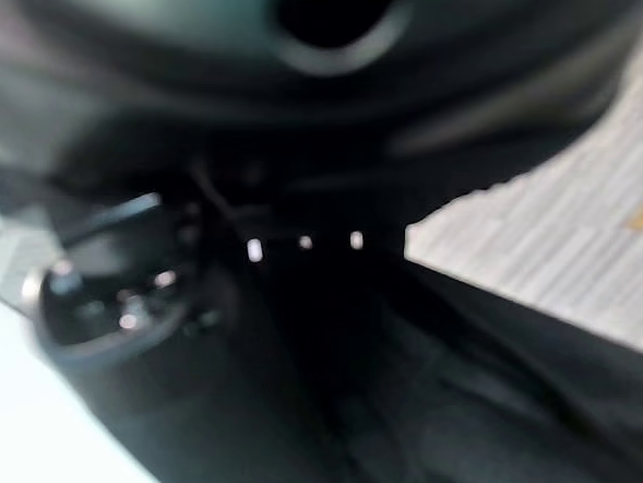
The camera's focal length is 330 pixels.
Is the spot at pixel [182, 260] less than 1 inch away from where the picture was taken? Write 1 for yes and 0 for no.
0

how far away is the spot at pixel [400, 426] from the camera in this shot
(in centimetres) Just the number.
7.5

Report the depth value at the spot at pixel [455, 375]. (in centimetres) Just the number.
8.1

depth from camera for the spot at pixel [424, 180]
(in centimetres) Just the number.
6.1

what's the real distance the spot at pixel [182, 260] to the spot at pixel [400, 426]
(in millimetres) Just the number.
61

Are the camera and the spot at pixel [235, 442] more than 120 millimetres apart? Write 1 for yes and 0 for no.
0

